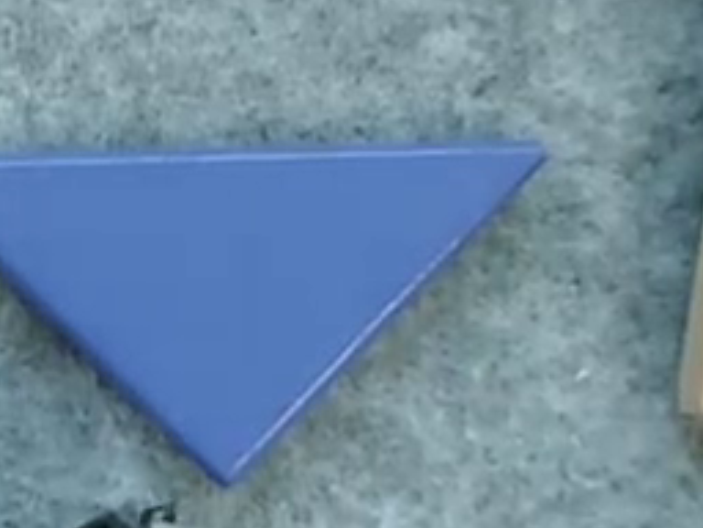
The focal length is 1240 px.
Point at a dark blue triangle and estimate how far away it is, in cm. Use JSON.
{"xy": [226, 270], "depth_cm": 11.6}
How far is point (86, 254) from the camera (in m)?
0.118
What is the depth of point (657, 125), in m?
0.125
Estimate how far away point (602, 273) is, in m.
0.125
